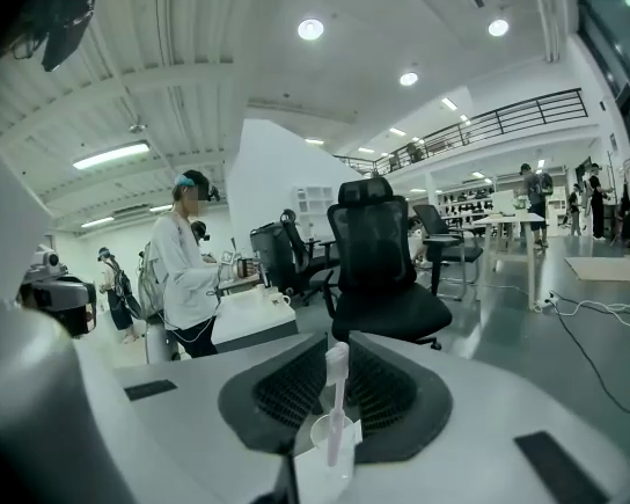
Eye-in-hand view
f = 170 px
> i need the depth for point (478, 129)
296.9 centimeters
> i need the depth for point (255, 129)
316.6 centimeters
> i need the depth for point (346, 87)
427.1 centimeters
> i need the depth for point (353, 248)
105.9 centimeters
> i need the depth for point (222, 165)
292.8 centimeters
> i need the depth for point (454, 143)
360.8 centimeters
